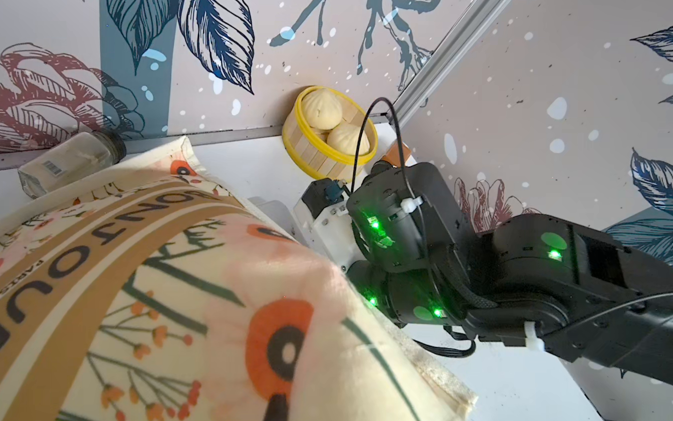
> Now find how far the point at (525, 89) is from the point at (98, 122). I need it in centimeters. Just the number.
73.0
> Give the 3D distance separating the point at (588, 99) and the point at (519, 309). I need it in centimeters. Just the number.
56.1
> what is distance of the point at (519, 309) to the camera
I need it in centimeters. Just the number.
22.6
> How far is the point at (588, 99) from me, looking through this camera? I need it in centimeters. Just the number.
63.7
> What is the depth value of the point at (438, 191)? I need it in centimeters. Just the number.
25.1
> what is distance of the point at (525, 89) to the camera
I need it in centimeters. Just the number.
69.7
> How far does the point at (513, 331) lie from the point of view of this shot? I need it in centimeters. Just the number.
23.3
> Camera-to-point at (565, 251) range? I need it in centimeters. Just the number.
24.0
